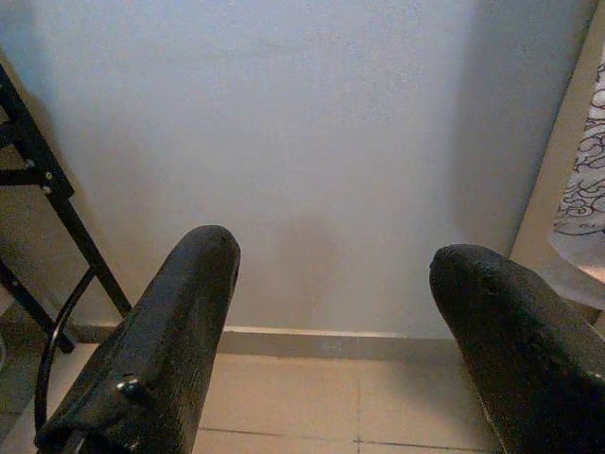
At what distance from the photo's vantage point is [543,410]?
6.1cm

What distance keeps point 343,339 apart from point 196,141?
20.42 inches

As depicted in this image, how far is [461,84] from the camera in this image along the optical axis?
0.462 metres

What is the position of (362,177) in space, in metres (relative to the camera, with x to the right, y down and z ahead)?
(0.087, -0.066, 0.564)

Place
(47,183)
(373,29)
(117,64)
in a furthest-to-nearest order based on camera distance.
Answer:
(47,183), (117,64), (373,29)

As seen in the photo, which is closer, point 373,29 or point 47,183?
point 373,29

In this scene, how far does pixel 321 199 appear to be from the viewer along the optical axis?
59.9cm

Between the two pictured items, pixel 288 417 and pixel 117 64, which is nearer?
pixel 117 64

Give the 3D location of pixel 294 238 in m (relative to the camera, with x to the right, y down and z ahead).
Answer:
(-0.015, 0.028, 0.661)

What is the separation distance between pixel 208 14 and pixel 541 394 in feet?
1.627

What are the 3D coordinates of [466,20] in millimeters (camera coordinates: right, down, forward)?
(179, -221, 418)

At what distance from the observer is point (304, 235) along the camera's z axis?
2.142 feet

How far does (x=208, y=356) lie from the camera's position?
0.078m

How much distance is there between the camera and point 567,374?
5.8 centimetres

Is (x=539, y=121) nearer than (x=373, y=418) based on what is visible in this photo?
Yes

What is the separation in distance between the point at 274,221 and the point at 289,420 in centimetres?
42.5

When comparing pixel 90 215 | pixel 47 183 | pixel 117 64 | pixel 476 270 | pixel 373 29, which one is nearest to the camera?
pixel 476 270

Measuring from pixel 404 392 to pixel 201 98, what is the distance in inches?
26.85

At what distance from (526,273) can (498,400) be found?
0.082 ft

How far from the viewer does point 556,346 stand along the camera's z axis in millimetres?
61

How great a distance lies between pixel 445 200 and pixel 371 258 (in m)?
0.167

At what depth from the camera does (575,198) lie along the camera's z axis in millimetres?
321

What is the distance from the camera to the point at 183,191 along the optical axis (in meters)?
0.627
